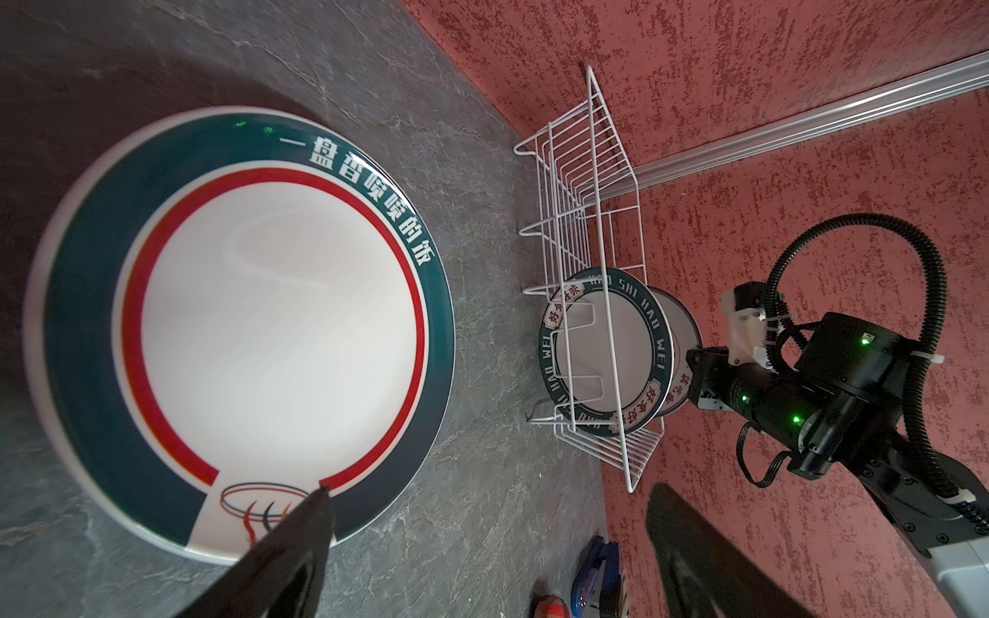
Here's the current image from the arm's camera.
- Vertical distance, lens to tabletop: 196 mm
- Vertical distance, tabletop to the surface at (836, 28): 371 mm
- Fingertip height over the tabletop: 141 mm
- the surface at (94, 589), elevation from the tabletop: 0 mm
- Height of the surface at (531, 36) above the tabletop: 73 mm
